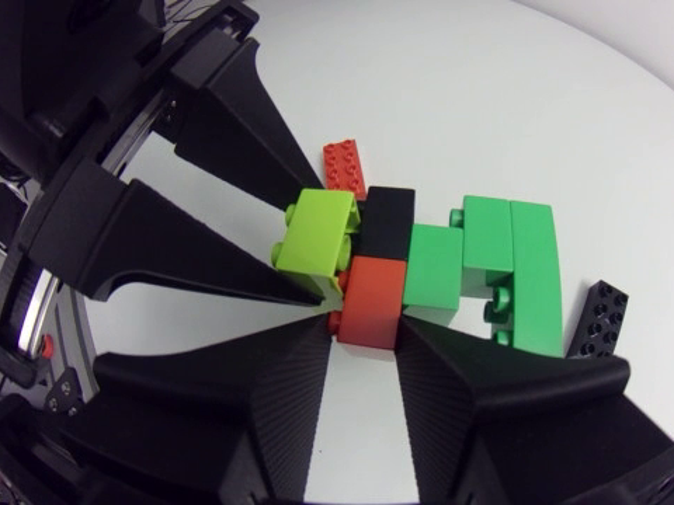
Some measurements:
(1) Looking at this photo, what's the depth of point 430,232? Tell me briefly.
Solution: Point 430,232 has a depth from the camera of 11 centimeters.
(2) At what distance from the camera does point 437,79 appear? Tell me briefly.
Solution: Point 437,79 is at a depth of 33 centimeters.
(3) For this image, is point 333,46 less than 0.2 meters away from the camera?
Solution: nope
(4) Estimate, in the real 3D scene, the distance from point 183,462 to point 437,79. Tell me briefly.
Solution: Point 437,79 lies at a distance from point 183,462 of about 40 centimeters.
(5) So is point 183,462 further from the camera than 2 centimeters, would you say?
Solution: yep
